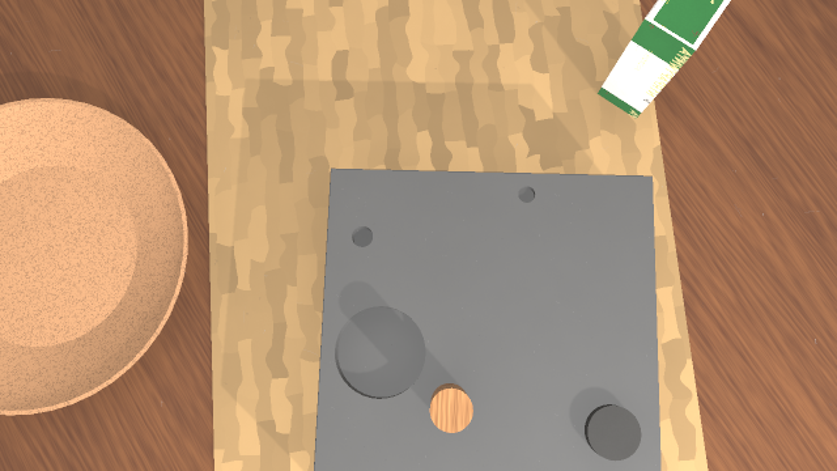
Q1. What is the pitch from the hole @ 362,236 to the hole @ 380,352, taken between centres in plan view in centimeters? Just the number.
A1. 6

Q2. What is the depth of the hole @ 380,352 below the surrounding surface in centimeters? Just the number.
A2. 1

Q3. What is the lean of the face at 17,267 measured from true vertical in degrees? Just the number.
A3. 90

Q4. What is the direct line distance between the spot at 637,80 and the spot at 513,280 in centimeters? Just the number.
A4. 14

